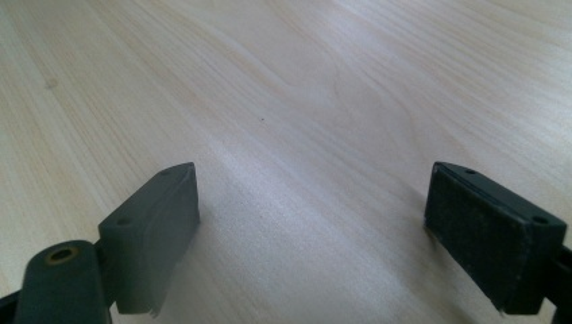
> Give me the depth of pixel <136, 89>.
approx. 13.3 centimetres
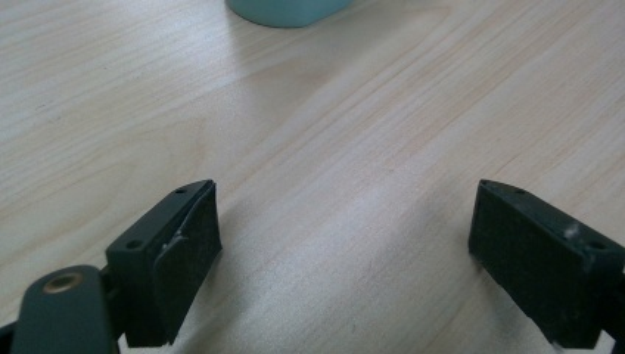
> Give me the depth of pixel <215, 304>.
approx. 9.5 centimetres
